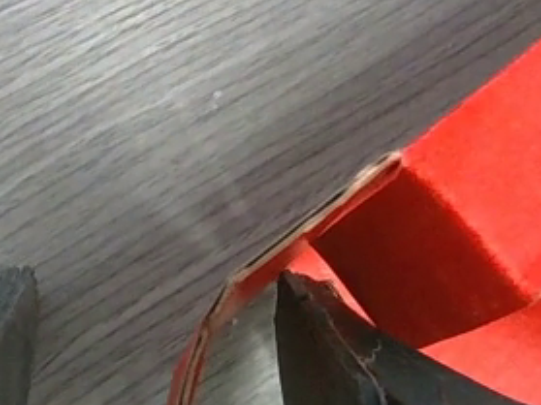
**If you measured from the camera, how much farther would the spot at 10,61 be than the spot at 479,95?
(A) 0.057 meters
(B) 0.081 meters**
A

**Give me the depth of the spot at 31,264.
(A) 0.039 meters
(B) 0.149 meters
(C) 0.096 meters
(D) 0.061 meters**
B

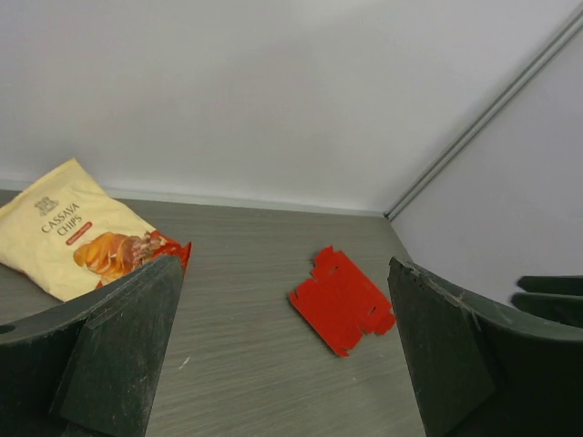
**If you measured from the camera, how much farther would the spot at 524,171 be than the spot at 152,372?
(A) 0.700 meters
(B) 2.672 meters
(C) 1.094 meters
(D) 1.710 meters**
A

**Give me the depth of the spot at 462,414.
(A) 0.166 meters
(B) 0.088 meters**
B

